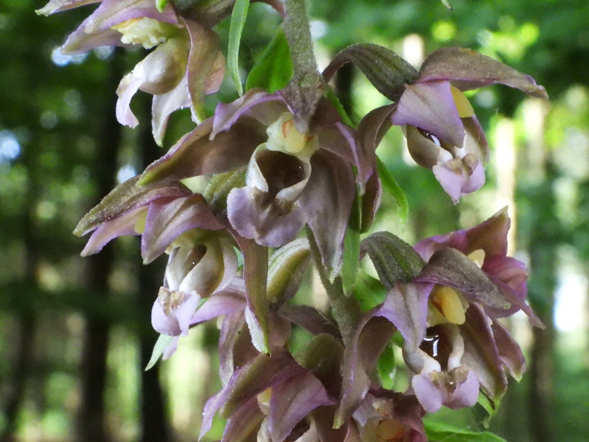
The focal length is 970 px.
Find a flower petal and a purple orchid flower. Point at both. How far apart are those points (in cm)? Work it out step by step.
Flower petal: at (329, 207), depth ≈ 7.2 cm
Purple orchid flower: at (274, 170), depth ≈ 7.2 cm
Gap across the image ≈ 0.5 cm
Depth gap = 7.2 - 7.2 = 0.0 cm
Straight-line distance = √(gap across the image² + depth gap²) = √(0.5² + 0.0²) = 0.5 cm
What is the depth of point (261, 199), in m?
0.068
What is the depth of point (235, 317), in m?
0.082
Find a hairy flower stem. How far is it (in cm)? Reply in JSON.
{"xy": [336, 295], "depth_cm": 7.8}
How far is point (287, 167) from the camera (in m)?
0.073
